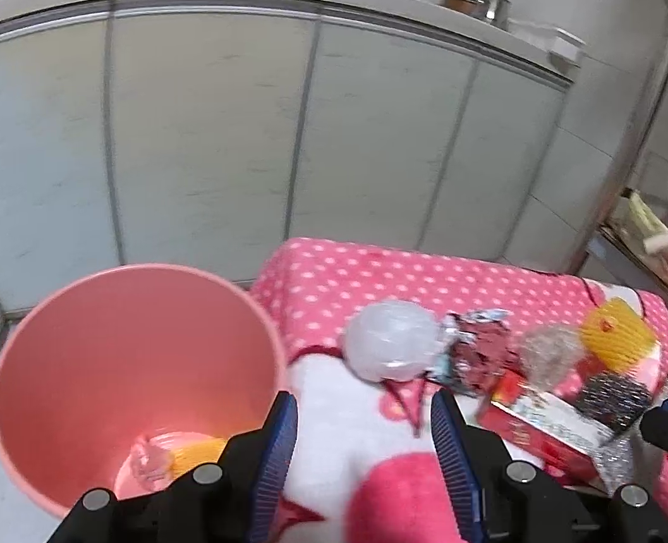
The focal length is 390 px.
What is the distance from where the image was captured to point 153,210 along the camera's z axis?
0.764 metres

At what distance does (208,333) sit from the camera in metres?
0.327

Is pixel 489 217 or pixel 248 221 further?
pixel 489 217

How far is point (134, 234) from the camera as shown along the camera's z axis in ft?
2.549

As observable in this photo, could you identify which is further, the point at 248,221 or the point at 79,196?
the point at 248,221

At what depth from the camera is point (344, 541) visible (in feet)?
0.536

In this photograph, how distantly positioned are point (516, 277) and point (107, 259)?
2.679 ft

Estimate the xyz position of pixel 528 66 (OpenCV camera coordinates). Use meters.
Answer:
(0.493, -0.554, 0.835)

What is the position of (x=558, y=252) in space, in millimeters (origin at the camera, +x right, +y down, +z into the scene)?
(681, -69, 1048)

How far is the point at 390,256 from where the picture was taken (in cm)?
37.2

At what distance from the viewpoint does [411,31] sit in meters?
0.708

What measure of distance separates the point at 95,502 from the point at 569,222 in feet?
3.986

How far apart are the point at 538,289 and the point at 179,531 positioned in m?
0.414

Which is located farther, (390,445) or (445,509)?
(390,445)

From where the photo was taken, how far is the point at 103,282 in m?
0.295

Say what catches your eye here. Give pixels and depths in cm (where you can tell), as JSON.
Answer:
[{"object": "yellow foam net", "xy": [615, 338]}, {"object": "crumpled foil wrapper", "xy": [474, 350], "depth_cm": 24.0}, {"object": "pink polka-dot cloth", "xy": [402, 278], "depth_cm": 35.7}, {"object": "pink bin", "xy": [53, 353], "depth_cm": 26.3}, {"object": "red box", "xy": [533, 423], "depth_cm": 21.9}, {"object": "clear plastic ball", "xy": [392, 338]}]

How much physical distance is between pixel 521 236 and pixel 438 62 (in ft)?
2.215

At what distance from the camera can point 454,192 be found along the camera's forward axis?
1.028 m
